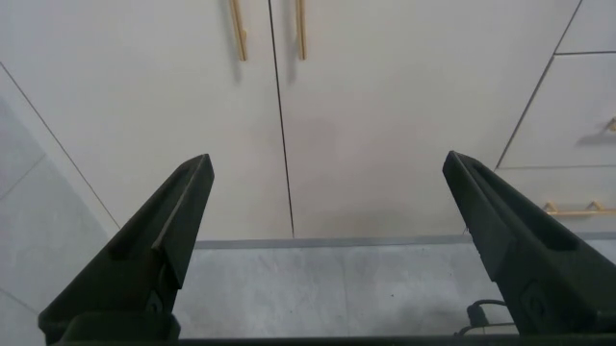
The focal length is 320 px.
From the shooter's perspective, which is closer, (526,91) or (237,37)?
(237,37)

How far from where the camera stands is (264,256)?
31.99 inches

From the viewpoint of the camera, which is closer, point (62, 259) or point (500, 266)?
point (500, 266)

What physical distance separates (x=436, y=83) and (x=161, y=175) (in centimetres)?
49.9

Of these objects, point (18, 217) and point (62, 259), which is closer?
point (18, 217)

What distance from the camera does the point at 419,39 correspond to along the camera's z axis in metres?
0.421

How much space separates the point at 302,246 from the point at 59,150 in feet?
1.835

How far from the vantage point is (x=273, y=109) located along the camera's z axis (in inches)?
19.25

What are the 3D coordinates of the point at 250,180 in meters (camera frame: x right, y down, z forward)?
(-0.105, 0.009, 0.591)

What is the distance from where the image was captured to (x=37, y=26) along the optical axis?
0.402 meters

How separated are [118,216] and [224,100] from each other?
0.387 metres

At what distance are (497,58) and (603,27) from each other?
5.28 inches

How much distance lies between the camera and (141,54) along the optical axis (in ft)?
1.401

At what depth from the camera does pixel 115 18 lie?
15.60 inches

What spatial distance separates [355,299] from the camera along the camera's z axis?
0.730 metres

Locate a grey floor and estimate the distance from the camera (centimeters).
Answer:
(319, 287), 75.2 centimeters

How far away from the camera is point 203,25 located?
1.320 feet

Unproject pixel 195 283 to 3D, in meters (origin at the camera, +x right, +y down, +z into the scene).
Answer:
(-0.272, 0.267, 0.767)
